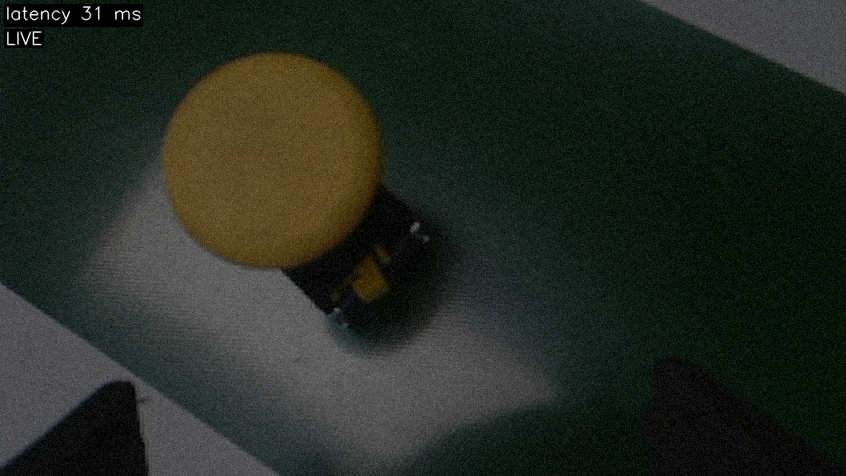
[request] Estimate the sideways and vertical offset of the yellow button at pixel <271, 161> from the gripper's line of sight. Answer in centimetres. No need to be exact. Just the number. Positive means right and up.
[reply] -2, +3
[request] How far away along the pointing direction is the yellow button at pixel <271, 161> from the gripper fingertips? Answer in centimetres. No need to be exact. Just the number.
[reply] 4
